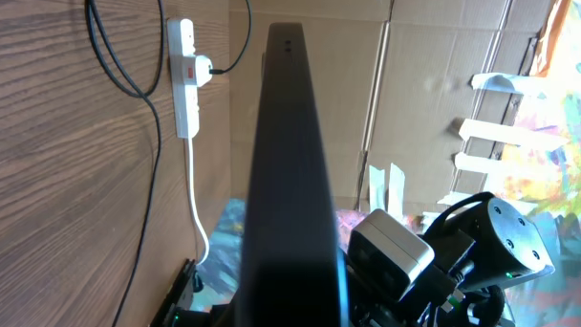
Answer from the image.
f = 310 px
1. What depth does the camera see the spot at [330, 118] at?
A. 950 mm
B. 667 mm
A. 950 mm
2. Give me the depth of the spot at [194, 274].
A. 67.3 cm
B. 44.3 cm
A. 67.3 cm
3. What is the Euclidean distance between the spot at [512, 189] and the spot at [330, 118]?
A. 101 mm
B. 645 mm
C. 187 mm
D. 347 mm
B. 645 mm
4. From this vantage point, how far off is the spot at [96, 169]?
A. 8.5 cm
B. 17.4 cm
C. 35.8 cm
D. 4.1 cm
C. 35.8 cm
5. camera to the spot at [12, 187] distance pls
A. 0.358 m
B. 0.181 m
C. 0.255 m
C. 0.255 m
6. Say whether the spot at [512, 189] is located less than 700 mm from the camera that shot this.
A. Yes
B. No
B. No
